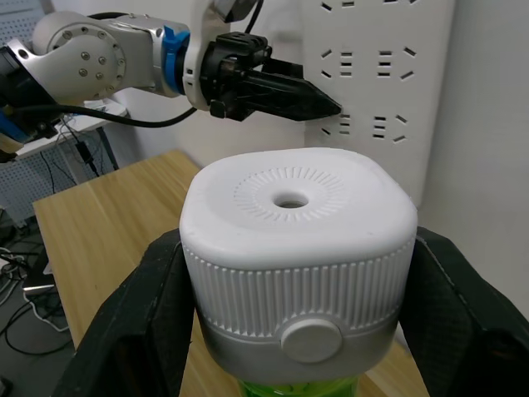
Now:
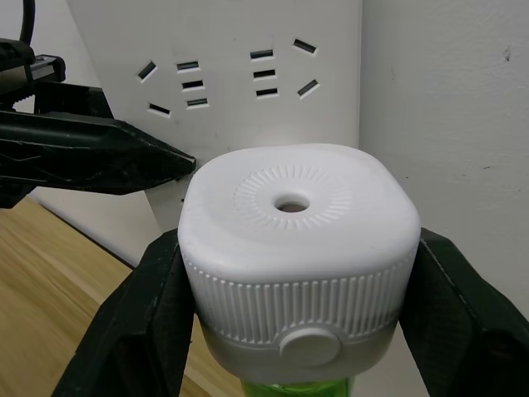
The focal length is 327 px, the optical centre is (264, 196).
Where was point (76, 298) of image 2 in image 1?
hidden
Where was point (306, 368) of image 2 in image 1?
on the gripper
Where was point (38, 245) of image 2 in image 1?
[184, 181]
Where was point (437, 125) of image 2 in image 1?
[497, 97]
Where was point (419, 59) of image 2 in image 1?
[489, 52]
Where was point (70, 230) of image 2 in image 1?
hidden
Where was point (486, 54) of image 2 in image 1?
out of view
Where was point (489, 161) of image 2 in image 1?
out of view
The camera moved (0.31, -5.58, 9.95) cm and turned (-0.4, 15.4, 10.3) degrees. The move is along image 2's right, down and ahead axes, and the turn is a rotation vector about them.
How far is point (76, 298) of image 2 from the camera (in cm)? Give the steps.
Match in image 1: hidden, so can't triangulate
Depth ≈ 36.6 cm
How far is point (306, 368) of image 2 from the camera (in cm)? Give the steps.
Match in image 1: it moves with the camera, so can't triangulate
Depth ≈ 7.6 cm
